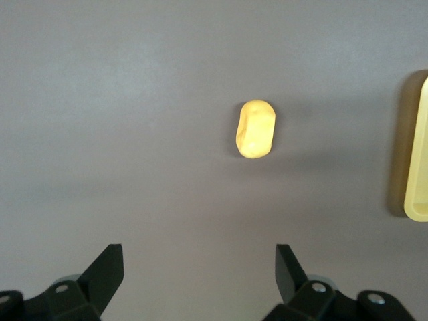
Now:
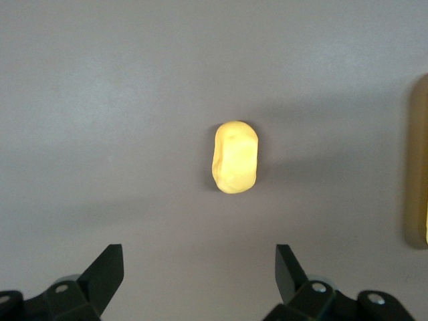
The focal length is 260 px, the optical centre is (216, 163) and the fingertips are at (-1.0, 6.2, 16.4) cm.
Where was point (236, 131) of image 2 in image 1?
[259, 107]
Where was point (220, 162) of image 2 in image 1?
[244, 132]
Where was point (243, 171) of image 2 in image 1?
[262, 140]
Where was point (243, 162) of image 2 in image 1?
[262, 133]
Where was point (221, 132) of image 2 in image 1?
[246, 107]
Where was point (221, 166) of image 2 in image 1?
[245, 134]
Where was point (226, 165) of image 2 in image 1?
[249, 134]
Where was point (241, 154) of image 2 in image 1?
[262, 126]
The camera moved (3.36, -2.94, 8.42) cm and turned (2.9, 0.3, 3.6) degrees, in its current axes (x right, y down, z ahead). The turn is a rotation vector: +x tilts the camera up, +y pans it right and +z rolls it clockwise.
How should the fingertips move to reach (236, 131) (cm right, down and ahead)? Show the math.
Same point in image 1: (259, 107)
Lens distortion: small
Without the rotation = (259, 107) rotated by (-2.9, -0.3, -3.6) degrees = (254, 118)
Parallax in x = 254 − 236 = 18 px
Pixels from centre = 254 − 216 = 38 px
Depth = (focal length × move right − pixels from centre × move ahead) ÷ parallax = (260 × 3.36 − 38 × 8.42) ÷ 18 = (873.6 − 319.96) ÷ 18 = 553.64 ÷ 18 = 30.8 cm
Right of the camera = (x − centre x) × depth ÷ focal length = (236 − 216) × 30.8 ÷ 260 = 2.4 cm
Down from the camera = (y − centre y) × depth ÷ focal length = (131 − 163) × 30.8 ÷ 260 = -3.8 cm
From the fingertips = (right, down, depth) − fingertips = (2.4, -3.8, 30.8) − (-1.0, 6.2, 16.4) = (3.4, -10.0, 14.4) cm
Between the fingers? no
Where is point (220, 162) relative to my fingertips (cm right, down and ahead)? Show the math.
Same point in image 1: (244, 132)
Lens distortion: small
Without the rotation = (244, 132) rotated by (-2.9, -0.3, -3.6) degrees = (241, 144)
Parallax in x = 241 − 220 = 21 px
Pixels from centre = 241 − 216 = 25 px
Depth = (focal length × move right − pixels from centre × move ahead) ÷ parallax = (260 × 3.36 − 25 × 8.42) ÷ 21 = (873.6 − 210.5) ÷ 21 = 663.1 ÷ 21 = 31.6 cm
Right of the camera = (x − centre x) × depth ÷ focal length = (220 − 216) × 31.6 ÷ 260 = 0.5 cm
Down from the camera = (y − centre y) × depth ÷ focal length = (162 − 163) × 31.6 ÷ 260 = -0.1 cm
From the fingertips = (right, down, depth) − fingertips = (0.5, -0.1, 31.6) − (-1.0, 6.2, 16.4) = (1.5, -6.3, 15.2) cm
Between the fingers? no
